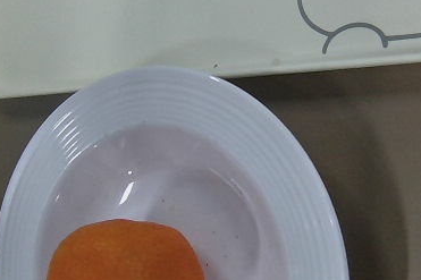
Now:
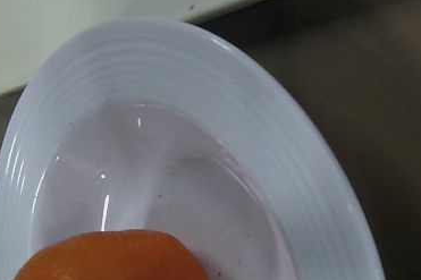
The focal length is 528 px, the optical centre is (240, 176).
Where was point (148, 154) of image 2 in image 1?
[162, 167]
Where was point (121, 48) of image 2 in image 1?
[167, 87]
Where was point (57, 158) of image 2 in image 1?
[80, 159]
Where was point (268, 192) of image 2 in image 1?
[270, 206]
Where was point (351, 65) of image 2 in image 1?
[330, 130]
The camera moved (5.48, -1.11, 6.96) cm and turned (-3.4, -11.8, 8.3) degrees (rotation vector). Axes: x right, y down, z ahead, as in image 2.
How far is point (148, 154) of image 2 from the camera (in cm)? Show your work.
Same point in image 1: (162, 167)
Lens distortion: small
Without the rotation = (162, 167) rotated by (3.4, 11.8, -8.3) degrees = (268, 139)
Disparity in x = 268 - 148 = 120 px
Pixels from centre = 268 - 240 = 28 px
Depth = (focal length × move right - pixels from centre × move ahead) / disparity = (528 × 5.48 - 28 × 6.96) / 120 = (2893.44 - 194.88) / 120 = 2698.56 / 120 = 22.5 cm
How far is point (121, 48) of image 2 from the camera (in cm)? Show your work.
Same point in image 1: (167, 87)
Lens distortion: small
Without the rotation = (167, 87) rotated by (3.4, 11.8, -8.3) degrees = (261, 59)
Disparity in x = 261 - 121 = 140 px
Pixels from centre = 261 - 240 = 21 px
Depth = (focal length × move right - pixels from centre × move ahead) / disparity = (528 × 5.48 - 21 × 6.96) / 140 = (2893.44 - 146.16) / 140 = 2747.28 / 140 = 19.6 cm
